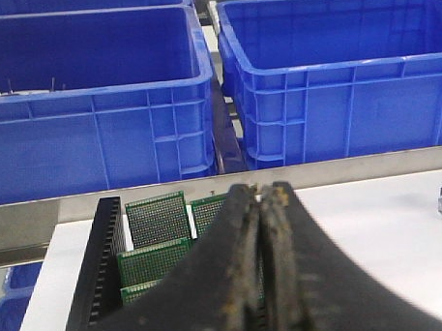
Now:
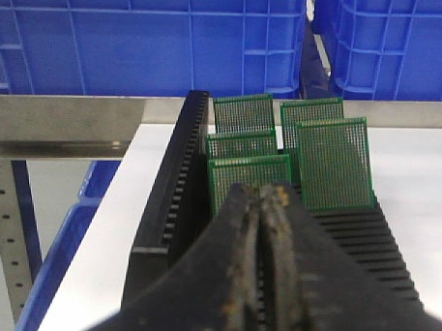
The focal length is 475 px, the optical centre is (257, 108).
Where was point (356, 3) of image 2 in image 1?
[254, 83]
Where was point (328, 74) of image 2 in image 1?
[241, 142]
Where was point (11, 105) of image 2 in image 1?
out of view
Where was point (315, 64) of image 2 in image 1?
[229, 132]
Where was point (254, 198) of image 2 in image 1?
on the gripper
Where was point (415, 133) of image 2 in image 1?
[326, 189]
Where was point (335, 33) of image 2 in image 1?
[241, 104]
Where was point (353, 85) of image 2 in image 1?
[264, 154]
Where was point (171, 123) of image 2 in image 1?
[88, 219]
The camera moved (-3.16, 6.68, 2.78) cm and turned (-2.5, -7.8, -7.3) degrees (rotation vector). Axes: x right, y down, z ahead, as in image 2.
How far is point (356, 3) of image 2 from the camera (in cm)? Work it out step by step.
In image 1: (254, 83)
Lens distortion: small
Corrected for the turn = (254, 83) rotated by (2.5, 7.8, 7.3) degrees = (324, 66)
Disparity in y = 66 - 3 = 63 px
Pixels from centre = 66 - 108 = -42 px
Depth = (focal length · move down - pixels from centre · move ahead) / disparity = (475 · 6.68 - (-42) · 2.78) / 63 = (3173 - (-116.76)) / 63 = 3289.76 / 63 = 52.2 cm
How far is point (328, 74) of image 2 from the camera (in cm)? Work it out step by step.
In image 1: (241, 142)
Lens distortion: small
Corrected for the turn = (241, 142) rotated by (2.5, 7.8, 7.3) degrees = (303, 123)
Disparity in y = 123 - 74 = 49 px
Pixels from centre = 123 - 108 = 15 px
Depth = (focal length · move down - pixels from centre · move ahead) / disparity = (475 · 6.68 - 15 · 2.78) / 49 = (3173 - 41.7) / 49 = 3131.3 / 49 = 63.9 cm
